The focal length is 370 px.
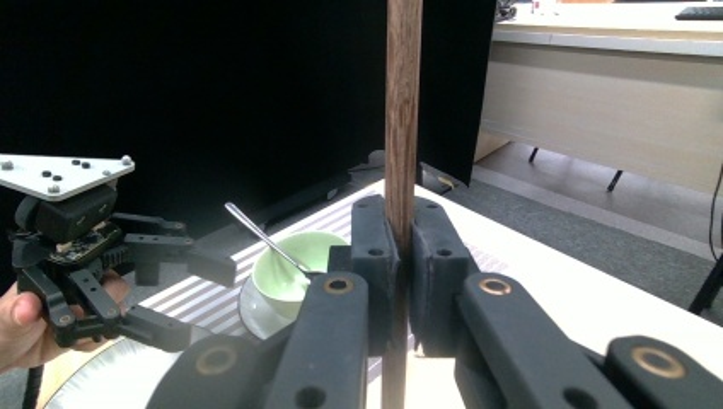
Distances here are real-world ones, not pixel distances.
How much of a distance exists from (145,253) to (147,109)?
41.88 inches

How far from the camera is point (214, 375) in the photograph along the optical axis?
5.3 cm

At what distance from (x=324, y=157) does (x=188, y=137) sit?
2.042 ft

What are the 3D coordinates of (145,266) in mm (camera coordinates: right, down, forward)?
(-164, 49, 281)

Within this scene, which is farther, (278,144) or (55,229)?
(278,144)

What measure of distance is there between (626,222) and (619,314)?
4.454 ft

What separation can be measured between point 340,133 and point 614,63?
108.6cm

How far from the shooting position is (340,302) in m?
0.067

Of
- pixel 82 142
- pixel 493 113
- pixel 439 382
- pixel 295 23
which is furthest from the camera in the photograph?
pixel 493 113

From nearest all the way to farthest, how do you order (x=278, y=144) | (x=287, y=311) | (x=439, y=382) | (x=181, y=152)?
(x=439, y=382) → (x=287, y=311) → (x=181, y=152) → (x=278, y=144)

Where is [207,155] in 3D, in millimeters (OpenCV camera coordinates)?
(-557, -171, 1344)

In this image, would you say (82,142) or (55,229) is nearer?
(55,229)

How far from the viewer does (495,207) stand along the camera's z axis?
170.1 cm

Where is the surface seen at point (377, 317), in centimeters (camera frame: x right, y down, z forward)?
(0.4, 2.5, 8.0)

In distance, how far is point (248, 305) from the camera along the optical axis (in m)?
0.454

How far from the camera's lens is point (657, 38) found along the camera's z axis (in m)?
1.140

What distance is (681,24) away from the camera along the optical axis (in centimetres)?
116.2

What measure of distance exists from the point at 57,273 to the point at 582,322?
0.480 m

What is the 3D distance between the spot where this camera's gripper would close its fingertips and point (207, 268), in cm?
21.8

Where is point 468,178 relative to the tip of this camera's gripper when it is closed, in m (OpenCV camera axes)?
(0.459, -0.115, 1.501)

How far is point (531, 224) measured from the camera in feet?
5.161

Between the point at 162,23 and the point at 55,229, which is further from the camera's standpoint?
the point at 162,23

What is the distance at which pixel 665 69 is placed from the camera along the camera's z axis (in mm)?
1169

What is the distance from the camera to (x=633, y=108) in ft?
4.229

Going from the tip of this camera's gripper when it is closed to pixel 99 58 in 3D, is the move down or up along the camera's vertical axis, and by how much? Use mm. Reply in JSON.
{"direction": "up", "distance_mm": 408}

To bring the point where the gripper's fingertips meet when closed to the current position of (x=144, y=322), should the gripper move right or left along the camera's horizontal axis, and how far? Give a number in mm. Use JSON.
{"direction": "left", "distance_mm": 140}

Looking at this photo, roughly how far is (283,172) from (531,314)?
1587 millimetres
